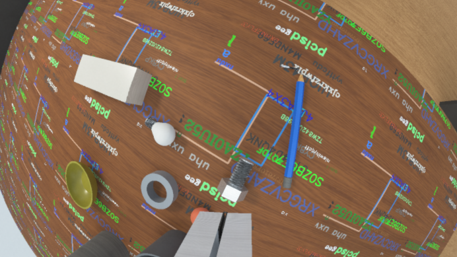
Aiming the end effector at the block at (113,79) requires, in the camera image, a move up.
From the end effector fingertips to the bolt at (236,182) it is 0.116 metres.
Along where the gripper points, the separation between its tips and the block at (113,79) is 0.101 metres.
Relative to my fingers, the bolt at (288,67) is on my right.
To aim the arm at the pencil at (294,132), jog it 0.067 metres right and 0.050 metres up.
Laterally, the roll of tape at (151,193) lies away from the gripper tips by 0.127 metres left.
Aligning the claw with the bulb at (161,131) in the end effector's frame takes 0.093 metres left and 0.052 metres up.
In the pointing direction, the distance still to close between the jaws and the bolt at (288,67) is 0.136 metres.
